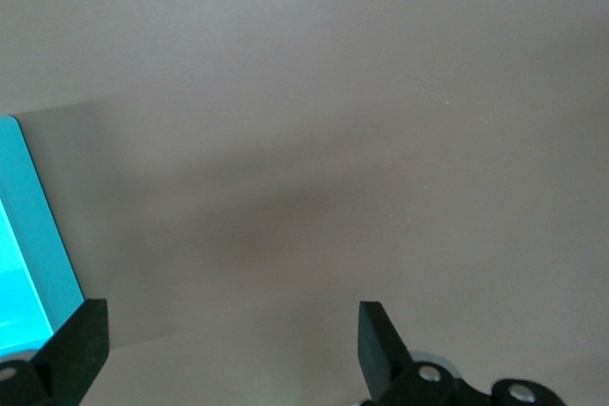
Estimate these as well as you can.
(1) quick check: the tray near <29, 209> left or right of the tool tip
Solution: left
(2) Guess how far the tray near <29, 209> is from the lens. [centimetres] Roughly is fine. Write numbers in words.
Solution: forty-eight centimetres
